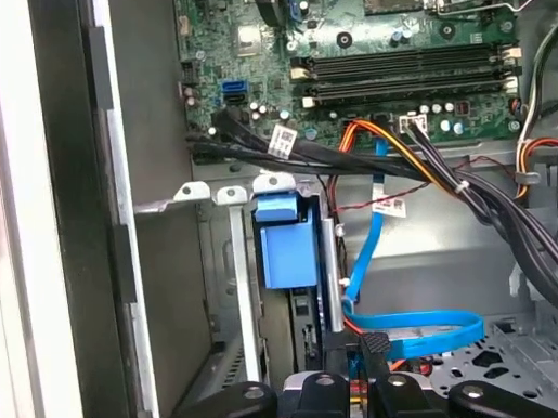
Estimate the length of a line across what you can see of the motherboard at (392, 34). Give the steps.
Physical span: about 24.5 cm
Edge pixels: (178, 34), (516, 34)
Span in pixels = 516 - 178 = 338 px
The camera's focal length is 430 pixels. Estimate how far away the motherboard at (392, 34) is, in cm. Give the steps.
Distance = focal length * physical span / span in pixels = 430 * 24.5 / 338 = 31.2 cm
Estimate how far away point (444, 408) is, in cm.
10.9
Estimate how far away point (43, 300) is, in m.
0.344
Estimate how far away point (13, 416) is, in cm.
34.9
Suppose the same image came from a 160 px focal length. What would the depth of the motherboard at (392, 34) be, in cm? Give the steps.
Distance = focal length * physical span / span in pixels = 160 * 24.5 / 338 = 11.6 cm
